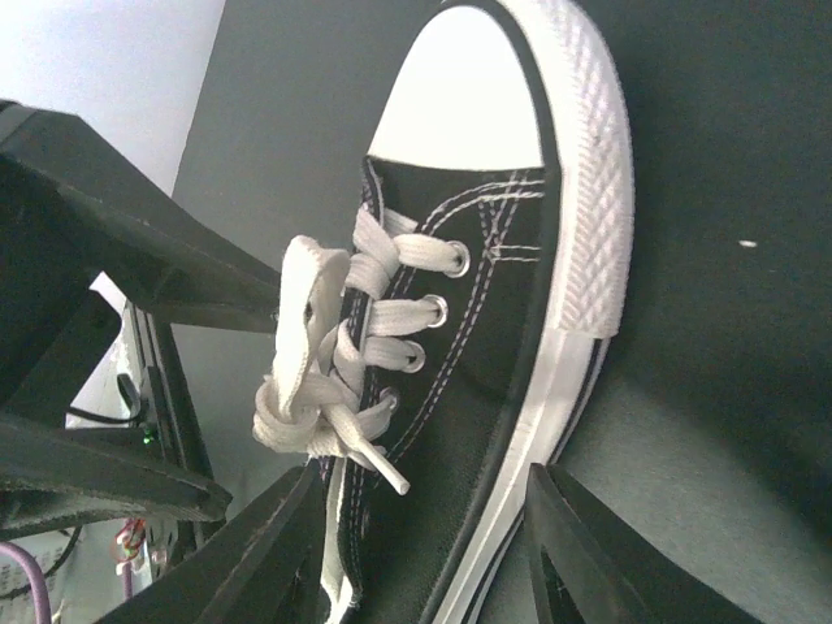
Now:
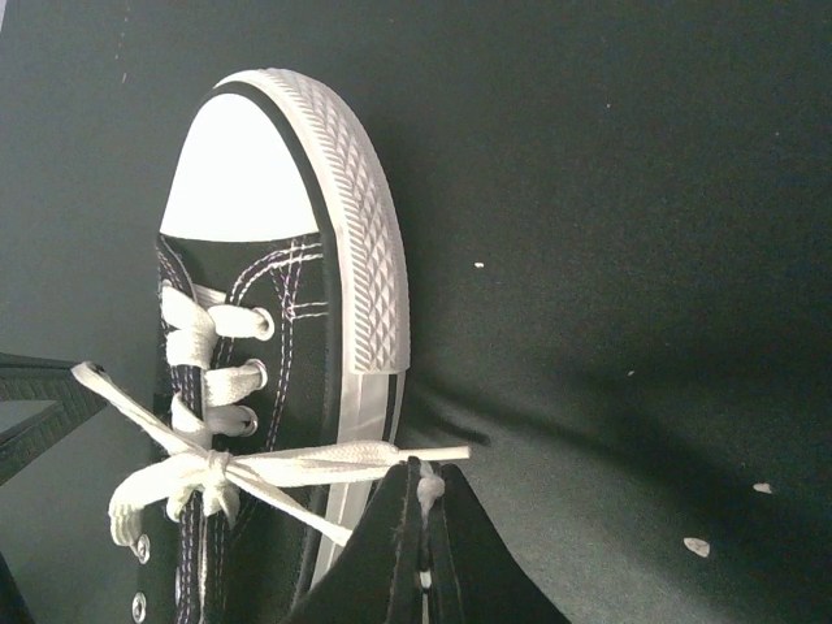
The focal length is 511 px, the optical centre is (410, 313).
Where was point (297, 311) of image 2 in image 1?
[502, 252]
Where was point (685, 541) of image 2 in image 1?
out of view
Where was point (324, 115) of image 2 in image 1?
[567, 32]
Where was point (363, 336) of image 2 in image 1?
[574, 291]
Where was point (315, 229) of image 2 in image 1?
[539, 163]
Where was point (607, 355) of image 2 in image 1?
out of view
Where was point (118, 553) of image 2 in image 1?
hidden
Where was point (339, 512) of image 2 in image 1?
[513, 475]
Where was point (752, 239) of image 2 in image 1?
out of view
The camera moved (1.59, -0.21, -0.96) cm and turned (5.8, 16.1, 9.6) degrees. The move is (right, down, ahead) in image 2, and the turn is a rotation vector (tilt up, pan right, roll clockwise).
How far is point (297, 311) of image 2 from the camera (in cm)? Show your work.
In image 1: (502, 252)
Lens distortion: small
Without the rotation = (502, 252) rotated by (-5.8, -16.1, -9.6) degrees = (351, 302)
Parallax in x = 351 - 297 = 54 px
Pixels from centre = 351 - 410 = -59 px
Depth = (focal length × move right - pixels from centre × move ahead) / parallax = (511 × 1.59 - (-59) × (-0.96)) / 54 = (812.49 - 56.64) / 54 = 755.85 / 54 = 14.0 cm
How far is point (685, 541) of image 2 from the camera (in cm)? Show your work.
In image 1: out of view, so can't triangulate
Estimated depth ≈ 10.5 cm
